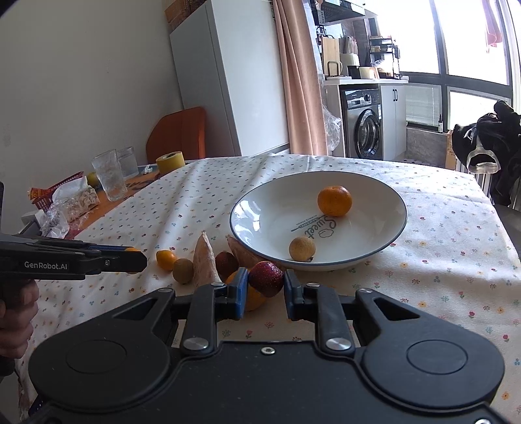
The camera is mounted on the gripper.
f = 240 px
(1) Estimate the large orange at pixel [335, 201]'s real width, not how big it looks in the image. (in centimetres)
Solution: 4.4 cm
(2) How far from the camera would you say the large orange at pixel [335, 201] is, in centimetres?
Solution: 29.3 cm
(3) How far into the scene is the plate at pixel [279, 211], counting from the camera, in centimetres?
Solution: 33.8 cm
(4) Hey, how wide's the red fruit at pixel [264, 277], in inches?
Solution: 0.7 in
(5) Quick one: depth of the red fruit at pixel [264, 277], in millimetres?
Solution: 124 mm
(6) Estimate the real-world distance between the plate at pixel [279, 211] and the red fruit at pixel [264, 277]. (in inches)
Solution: 8.6 in
